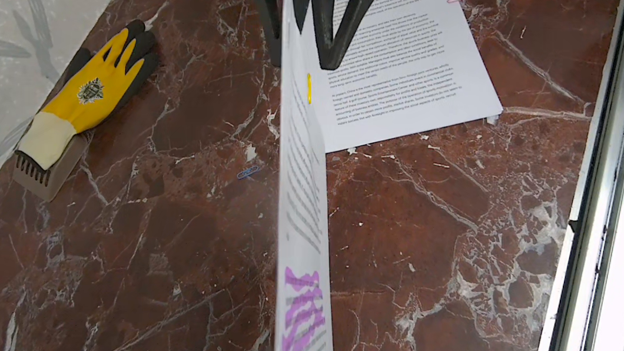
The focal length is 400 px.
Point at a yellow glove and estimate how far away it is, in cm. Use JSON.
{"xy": [112, 73], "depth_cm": 58.1}
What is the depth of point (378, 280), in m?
0.401
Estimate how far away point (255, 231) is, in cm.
45.6
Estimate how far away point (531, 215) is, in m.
0.389
